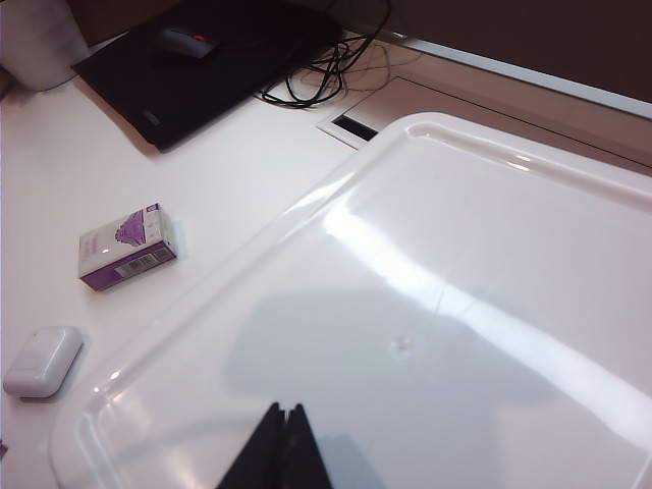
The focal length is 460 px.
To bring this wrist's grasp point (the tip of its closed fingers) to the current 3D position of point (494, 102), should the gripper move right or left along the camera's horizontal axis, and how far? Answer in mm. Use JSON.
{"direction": "right", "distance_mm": 161}

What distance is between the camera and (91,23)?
2.604 ft

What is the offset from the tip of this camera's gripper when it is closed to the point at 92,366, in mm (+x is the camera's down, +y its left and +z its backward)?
(56, 172, -256)

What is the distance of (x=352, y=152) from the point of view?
442mm

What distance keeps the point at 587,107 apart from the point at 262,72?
0.35 m

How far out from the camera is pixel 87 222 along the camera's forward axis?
18.86 inches

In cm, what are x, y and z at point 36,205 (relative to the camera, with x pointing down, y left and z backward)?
(-4.3, 33.4, -52.6)

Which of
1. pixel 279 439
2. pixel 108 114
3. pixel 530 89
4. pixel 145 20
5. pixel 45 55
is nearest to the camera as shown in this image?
pixel 279 439

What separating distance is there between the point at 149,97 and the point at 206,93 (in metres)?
0.08

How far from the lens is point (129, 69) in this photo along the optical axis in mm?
653

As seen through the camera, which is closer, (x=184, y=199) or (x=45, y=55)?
(x=184, y=199)

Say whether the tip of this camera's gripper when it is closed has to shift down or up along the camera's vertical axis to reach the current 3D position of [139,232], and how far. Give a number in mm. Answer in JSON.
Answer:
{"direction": "up", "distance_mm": 46}

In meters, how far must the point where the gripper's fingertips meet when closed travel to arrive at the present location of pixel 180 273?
0.32

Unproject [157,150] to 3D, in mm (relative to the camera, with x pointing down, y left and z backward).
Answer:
(-108, 202, -539)

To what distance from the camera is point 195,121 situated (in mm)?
536

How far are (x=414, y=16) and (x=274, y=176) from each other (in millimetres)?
228

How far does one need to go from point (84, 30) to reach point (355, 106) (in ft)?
1.90

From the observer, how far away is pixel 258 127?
51.5cm

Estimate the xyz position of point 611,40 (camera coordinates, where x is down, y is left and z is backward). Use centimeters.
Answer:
(-15.0, -20.7, -34.3)

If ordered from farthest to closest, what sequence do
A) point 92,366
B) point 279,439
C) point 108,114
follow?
point 108,114 > point 92,366 > point 279,439

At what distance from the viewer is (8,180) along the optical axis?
22.96 inches

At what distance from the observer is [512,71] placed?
44.2 cm

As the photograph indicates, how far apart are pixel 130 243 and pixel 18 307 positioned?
0.417 feet

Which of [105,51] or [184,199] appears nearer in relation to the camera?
[184,199]

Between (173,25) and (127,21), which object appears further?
(127,21)

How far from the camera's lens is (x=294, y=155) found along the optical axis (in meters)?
0.46

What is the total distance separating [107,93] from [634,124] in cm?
60.7
